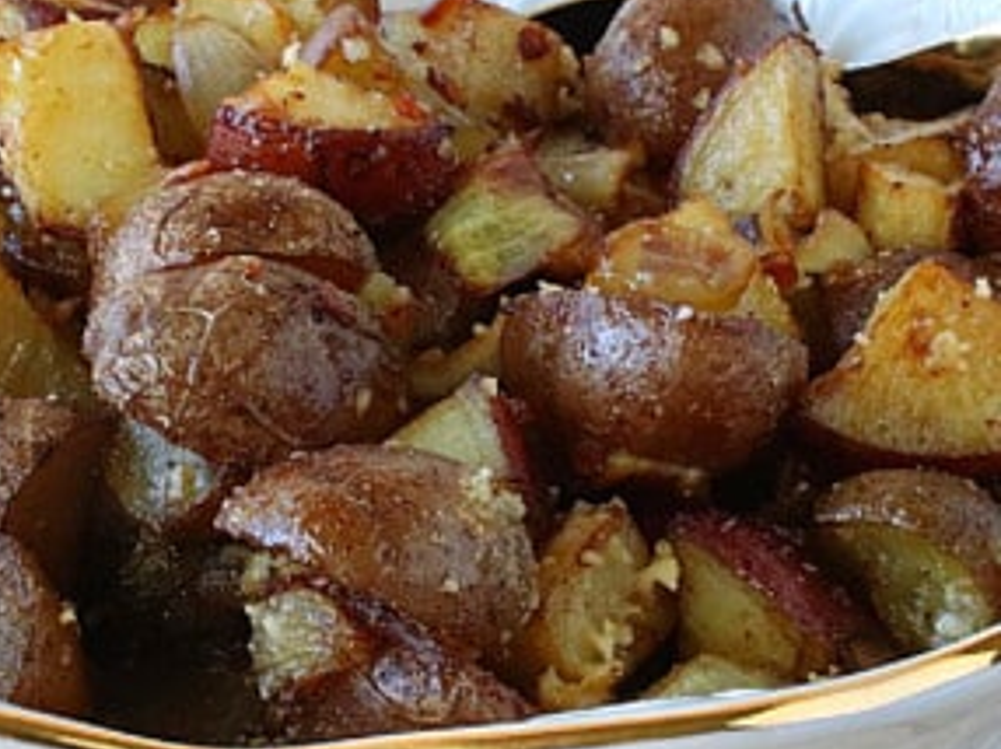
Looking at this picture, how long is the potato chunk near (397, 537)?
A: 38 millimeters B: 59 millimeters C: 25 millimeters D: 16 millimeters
A: 38 millimeters

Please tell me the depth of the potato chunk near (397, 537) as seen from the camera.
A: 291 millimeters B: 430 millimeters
B: 430 millimeters

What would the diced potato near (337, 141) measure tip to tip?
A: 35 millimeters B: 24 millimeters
A: 35 millimeters

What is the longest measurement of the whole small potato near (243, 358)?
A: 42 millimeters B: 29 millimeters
A: 42 millimeters

